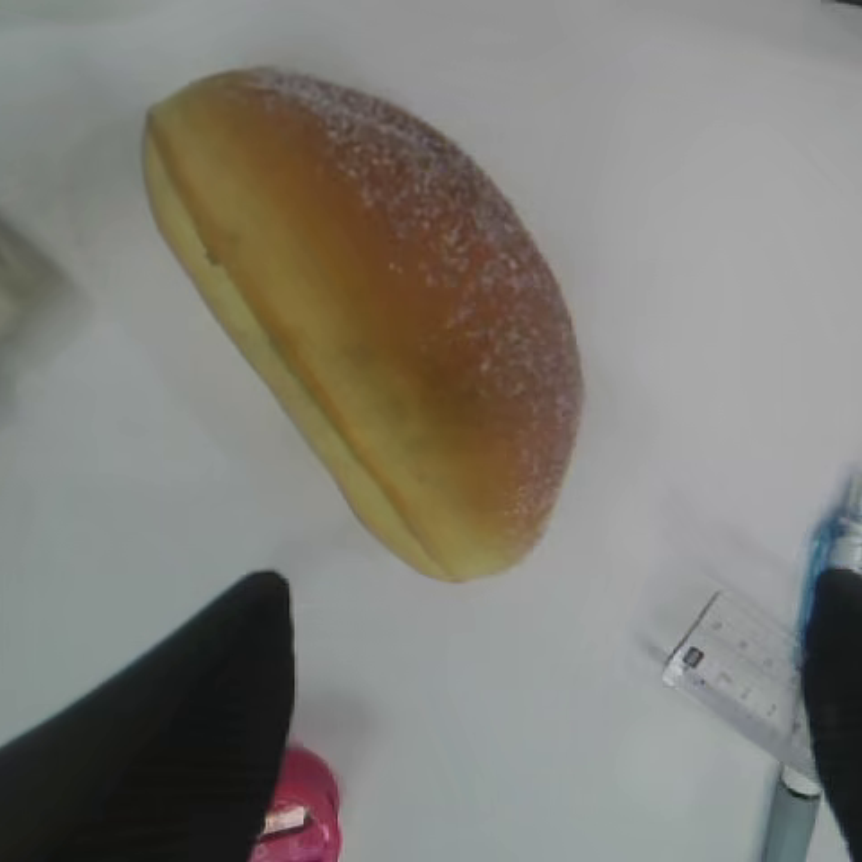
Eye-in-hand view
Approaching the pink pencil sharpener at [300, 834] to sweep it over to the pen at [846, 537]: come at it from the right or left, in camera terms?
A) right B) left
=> B)
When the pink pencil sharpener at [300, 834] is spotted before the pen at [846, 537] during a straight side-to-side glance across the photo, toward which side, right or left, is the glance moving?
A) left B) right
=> B)
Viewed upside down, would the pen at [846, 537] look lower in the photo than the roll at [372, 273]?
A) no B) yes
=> A)
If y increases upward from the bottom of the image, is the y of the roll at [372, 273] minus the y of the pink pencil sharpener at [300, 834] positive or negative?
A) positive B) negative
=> A)
